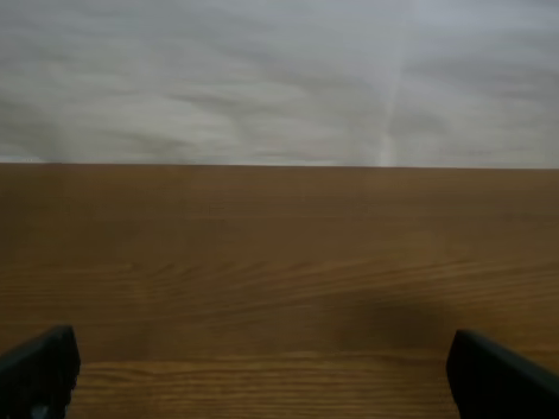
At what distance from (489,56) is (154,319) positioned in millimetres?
603

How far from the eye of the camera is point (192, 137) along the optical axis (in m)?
0.607

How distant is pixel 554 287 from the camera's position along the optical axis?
16.39 inches

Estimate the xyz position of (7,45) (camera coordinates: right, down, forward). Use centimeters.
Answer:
(-37.5, -22.6, 50.6)

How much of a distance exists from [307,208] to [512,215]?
28.7 centimetres

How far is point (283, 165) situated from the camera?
2.119ft

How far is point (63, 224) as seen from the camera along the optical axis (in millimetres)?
447

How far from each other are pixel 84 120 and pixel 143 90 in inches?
4.06

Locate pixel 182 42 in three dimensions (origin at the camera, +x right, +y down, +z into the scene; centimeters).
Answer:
(-13.8, -23.7, 53.5)

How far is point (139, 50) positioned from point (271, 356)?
453 millimetres

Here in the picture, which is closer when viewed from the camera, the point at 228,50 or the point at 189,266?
the point at 189,266

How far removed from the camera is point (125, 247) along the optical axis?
0.419m

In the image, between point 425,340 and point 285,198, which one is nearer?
point 425,340

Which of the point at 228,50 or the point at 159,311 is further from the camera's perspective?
the point at 228,50

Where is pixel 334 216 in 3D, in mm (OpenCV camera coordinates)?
(71, 9, 513)

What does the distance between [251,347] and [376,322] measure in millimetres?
118

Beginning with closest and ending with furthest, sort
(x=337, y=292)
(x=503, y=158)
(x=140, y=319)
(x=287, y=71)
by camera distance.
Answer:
(x=140, y=319) < (x=337, y=292) < (x=287, y=71) < (x=503, y=158)

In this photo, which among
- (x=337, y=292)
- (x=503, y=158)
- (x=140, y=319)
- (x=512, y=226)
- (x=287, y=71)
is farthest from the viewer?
(x=503, y=158)

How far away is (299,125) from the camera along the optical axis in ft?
2.032

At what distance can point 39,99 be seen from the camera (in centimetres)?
54.6

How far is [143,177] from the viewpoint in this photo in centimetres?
57.3

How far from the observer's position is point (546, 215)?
1.827ft

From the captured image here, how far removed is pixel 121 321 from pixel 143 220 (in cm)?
16.8
